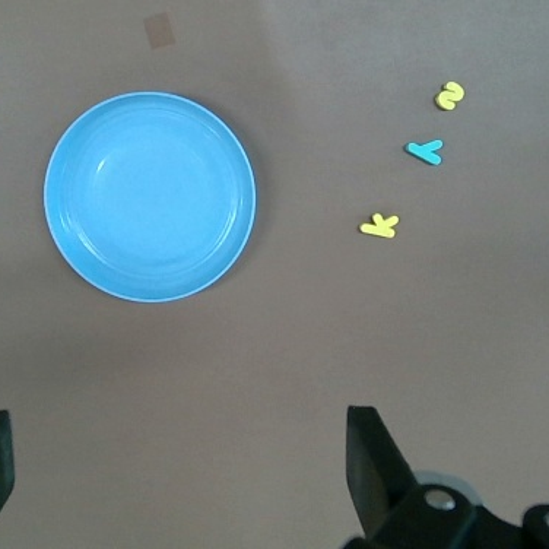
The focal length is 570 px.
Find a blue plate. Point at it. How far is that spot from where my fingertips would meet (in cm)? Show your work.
Where the fingertips would meet: pixel (182, 418), depth ≈ 16.4 cm
Blue plate: pixel (152, 194), depth ≈ 54.8 cm
Ahead = object depth - fingertip depth = 54.8 - 16.4 = 38.4 cm
Right of the fingertips ≈ -5.3 cm
Down from the fingertips ≈ -7.2 cm
Distance = √(ahead² + right² + down²) = √(38.4² + (-5.3)² + (-7.2)²) = 39.4 cm
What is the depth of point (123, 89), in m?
0.54
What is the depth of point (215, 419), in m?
0.58
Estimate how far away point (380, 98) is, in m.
0.54
